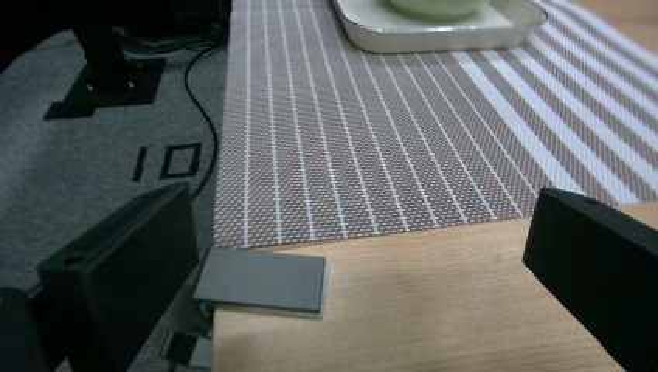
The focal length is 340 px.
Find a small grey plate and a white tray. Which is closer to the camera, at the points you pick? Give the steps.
Small grey plate: at (259, 281), depth ≈ 11.8 cm
White tray: at (433, 30), depth ≈ 21.8 cm
Depths: 11.8 < 21.8
Answer: small grey plate
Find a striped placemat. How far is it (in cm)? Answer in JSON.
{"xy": [373, 117], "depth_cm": 18.6}
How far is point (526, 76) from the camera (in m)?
0.218
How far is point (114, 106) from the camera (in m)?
1.196
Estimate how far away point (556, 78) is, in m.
0.218
